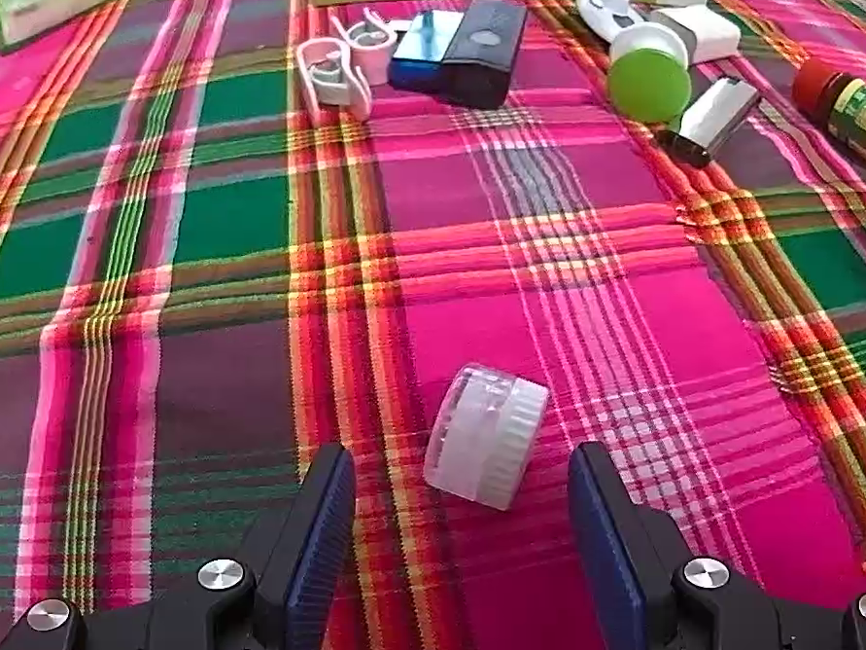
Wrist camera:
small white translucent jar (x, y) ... column 486, row 434
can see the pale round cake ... no
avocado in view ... no
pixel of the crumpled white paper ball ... can't see any crumpled white paper ball
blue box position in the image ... column 420, row 53
